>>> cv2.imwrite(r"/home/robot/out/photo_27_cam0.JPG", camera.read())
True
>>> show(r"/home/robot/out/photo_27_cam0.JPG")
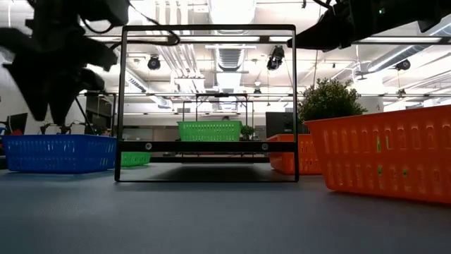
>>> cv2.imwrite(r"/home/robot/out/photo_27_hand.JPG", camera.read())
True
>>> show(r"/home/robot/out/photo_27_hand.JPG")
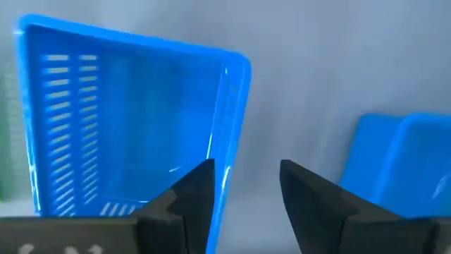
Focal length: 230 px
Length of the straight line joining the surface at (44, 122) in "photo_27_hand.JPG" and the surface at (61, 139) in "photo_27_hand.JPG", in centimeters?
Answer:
1.8cm
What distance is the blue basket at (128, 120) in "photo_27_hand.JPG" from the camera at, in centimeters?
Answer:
17.6cm
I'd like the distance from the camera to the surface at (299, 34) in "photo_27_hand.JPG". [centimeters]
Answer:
15.6cm
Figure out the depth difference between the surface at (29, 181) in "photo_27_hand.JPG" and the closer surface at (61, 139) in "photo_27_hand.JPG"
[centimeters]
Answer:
5.5cm
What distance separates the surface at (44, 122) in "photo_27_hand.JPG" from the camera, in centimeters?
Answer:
12.6cm
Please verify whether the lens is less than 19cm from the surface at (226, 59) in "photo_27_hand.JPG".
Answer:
yes
